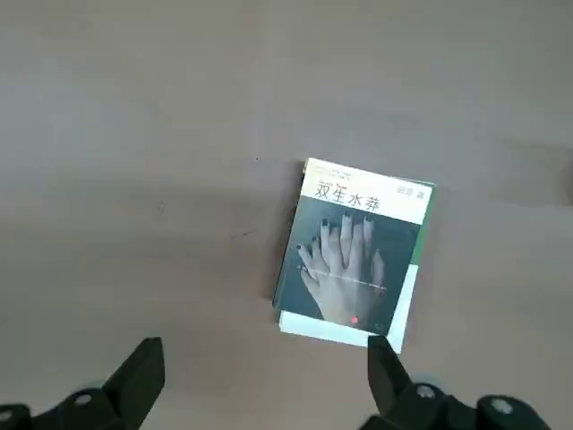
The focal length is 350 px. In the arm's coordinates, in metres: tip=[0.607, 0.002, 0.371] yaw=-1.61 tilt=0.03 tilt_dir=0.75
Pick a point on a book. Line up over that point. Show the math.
Book: pixel (349, 270)
Going straight down, the gripper lands at: (288, 229)
Error right in the picture ≈ 0.085 m
Error up in the picture ≈ -0.050 m
Picture right, in the arm's axes = (cos(yaw), sin(yaw)) = (cos(-1.61), sin(-1.61)) = (-0.039, -0.999)
Picture up, in the arm's axes = (-sin(yaw), cos(yaw)) = (0.999, -0.039)
Move = error right * picture right + error up * picture up = 0.085 * (-0.039, -0.999) + (-0.050) * (0.999, -0.039) = (-0.053, -0.083) m
Goal = tip + move = (0.607, 0.002) + (-0.053, -0.083) = (0.554, -0.081) m
Distance to move = sqrt((-0.053)^2 + (-0.083)^2) = 0.098 m
Lined up to begin with (within 0.02 m)? 0.098 >= 0.02, so no
